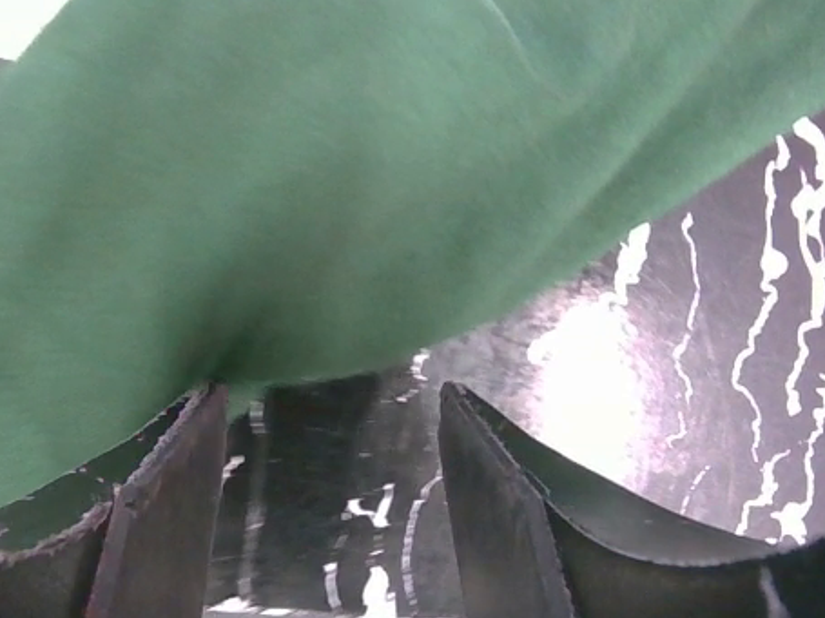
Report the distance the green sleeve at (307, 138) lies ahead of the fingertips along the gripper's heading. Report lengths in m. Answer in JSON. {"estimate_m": 0.049}
